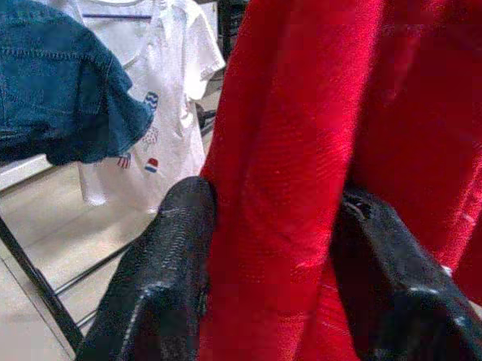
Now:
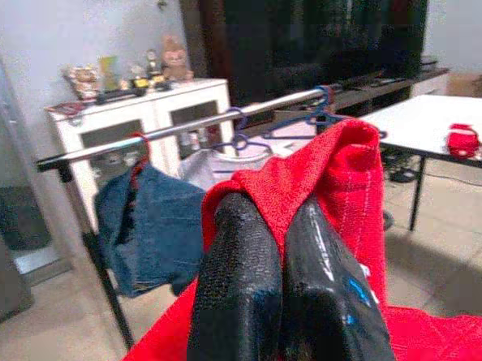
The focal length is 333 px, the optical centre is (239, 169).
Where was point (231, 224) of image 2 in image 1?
on the gripper
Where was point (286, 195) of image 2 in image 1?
moved
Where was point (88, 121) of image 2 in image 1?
out of view
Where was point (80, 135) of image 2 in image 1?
out of view
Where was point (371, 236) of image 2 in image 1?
moved
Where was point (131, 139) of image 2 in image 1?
out of view
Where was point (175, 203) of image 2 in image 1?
[26, 28]
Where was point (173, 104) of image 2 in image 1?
out of view
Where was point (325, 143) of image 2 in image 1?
moved
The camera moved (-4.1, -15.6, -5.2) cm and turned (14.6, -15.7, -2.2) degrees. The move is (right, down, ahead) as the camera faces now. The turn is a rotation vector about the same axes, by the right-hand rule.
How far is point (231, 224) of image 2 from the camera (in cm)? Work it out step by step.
Match in image 1: it moves with the camera, so can't triangulate
Depth by eye ≈ 7.0 cm
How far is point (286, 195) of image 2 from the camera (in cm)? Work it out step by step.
Match in image 1: it moved, so can't triangulate
Depth by eye ≈ 7.8 cm
